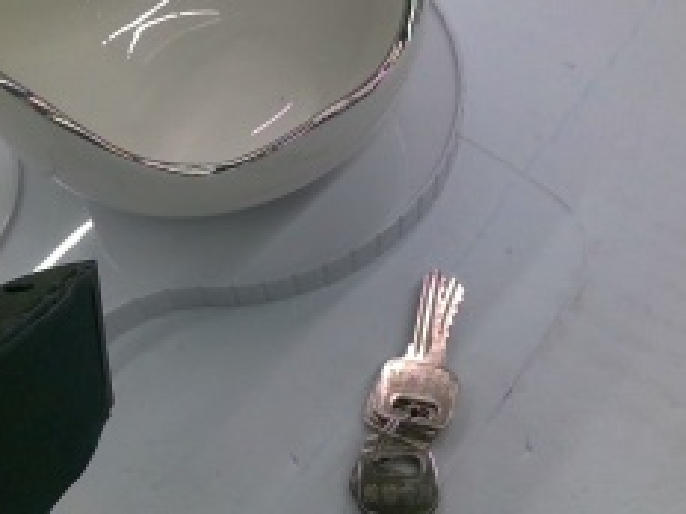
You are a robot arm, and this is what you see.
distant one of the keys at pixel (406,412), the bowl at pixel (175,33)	bowl
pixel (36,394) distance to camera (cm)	7.2
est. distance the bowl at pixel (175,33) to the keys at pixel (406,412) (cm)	15.5
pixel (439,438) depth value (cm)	19.6
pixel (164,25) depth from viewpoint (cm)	23.0
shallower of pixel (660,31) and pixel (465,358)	pixel (465,358)
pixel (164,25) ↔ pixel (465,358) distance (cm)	15.7
